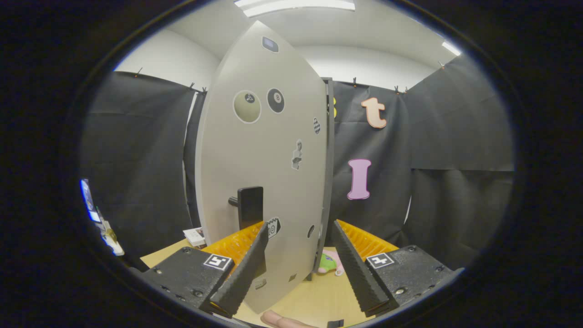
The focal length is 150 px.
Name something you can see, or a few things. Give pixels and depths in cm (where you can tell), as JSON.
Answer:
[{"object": "pale grey shoe cabinet door", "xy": [255, 150]}, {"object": "small booklet", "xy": [194, 236], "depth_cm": 63.8}, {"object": "wooden table", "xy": [319, 296]}]

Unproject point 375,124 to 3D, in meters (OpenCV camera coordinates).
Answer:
(0.554, -0.361, 0.889)

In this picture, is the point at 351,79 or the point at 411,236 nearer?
the point at 411,236

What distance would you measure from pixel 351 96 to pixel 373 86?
249 millimetres

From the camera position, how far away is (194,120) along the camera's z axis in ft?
3.391

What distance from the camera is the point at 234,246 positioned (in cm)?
10.0

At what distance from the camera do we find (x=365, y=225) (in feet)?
2.988

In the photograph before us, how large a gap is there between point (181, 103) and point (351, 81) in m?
1.466

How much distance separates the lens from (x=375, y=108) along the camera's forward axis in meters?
0.885

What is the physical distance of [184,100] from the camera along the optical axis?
0.891 metres

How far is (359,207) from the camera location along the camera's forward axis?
0.918 m

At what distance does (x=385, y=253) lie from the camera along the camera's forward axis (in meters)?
0.072

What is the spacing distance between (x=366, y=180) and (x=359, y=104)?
62.3 centimetres

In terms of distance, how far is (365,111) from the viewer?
2.951ft

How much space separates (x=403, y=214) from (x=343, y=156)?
694mm

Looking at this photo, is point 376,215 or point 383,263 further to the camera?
point 376,215

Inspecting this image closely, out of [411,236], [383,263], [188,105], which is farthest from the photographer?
[188,105]

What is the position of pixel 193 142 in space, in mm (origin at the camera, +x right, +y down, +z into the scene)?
(-864, -269, 1035)
